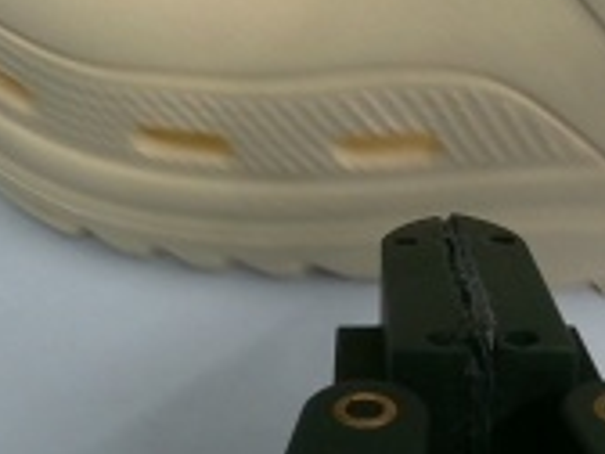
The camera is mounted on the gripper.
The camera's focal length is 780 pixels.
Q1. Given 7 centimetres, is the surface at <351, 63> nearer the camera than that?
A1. no

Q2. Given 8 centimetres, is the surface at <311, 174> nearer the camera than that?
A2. no

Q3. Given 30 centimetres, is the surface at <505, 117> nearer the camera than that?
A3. yes

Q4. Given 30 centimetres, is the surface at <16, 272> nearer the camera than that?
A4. yes

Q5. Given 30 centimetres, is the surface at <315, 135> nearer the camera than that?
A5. yes

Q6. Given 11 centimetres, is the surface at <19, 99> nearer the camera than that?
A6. no

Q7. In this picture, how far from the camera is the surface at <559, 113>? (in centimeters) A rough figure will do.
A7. around 12 centimetres

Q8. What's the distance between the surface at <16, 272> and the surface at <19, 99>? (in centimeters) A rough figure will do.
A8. around 5 centimetres

